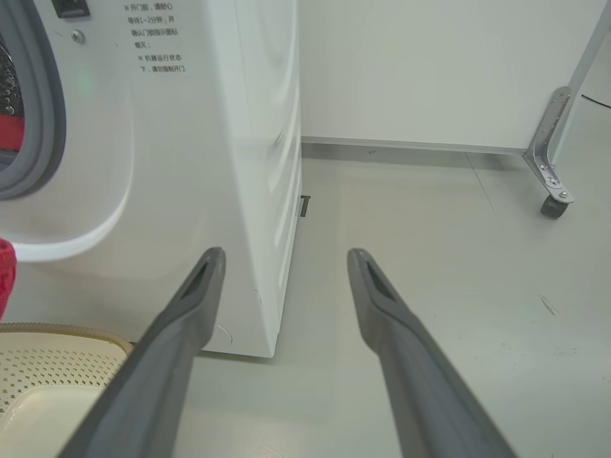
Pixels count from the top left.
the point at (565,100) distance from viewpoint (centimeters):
69.3
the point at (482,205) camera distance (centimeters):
74.3
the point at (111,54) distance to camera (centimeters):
18.0
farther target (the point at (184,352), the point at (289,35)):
point at (289,35)
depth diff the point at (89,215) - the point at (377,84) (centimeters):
-42.5
